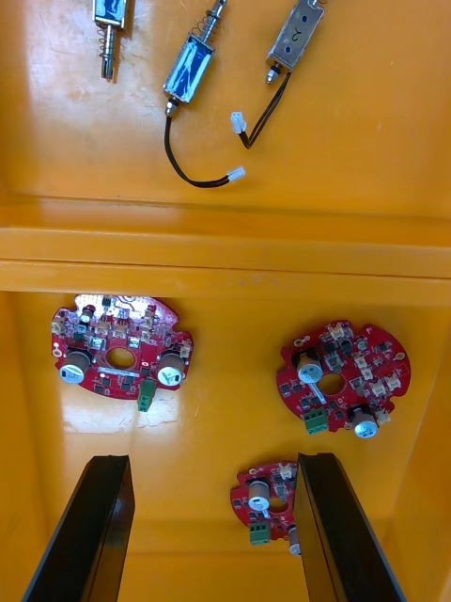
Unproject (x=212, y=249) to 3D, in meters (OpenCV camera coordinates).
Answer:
(-0.002, -0.019, 0.167)

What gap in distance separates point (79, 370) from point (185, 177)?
0.445 feet

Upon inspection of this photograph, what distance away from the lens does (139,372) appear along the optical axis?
25.4cm

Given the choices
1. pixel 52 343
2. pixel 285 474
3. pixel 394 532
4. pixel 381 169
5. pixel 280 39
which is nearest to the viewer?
pixel 280 39

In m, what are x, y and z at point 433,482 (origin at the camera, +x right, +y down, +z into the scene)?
(0.162, 0.142, 0.272)

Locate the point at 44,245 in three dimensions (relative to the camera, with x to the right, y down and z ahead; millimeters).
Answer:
(-76, -21, 162)

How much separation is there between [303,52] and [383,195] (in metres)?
0.09

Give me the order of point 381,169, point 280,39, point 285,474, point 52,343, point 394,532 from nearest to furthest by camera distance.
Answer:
1. point 280,39
2. point 381,169
3. point 52,343
4. point 285,474
5. point 394,532

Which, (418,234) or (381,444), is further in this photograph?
(381,444)

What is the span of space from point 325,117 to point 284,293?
11.0cm

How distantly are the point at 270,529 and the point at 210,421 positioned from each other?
0.12 m

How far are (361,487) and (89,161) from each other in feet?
1.07

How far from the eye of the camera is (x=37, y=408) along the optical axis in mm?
271

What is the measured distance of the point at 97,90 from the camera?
20.0 centimetres

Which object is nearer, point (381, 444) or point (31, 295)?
point (31, 295)

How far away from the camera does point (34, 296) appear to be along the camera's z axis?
23.9 cm

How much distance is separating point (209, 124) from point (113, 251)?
3.84 inches

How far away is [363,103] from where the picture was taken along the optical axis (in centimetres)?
20.7

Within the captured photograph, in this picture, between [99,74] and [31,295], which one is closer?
[99,74]

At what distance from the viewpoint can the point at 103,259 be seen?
166 mm

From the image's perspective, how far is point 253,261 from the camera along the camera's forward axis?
16.9 centimetres

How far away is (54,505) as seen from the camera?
0.30 m

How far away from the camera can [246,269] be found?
6.72 inches
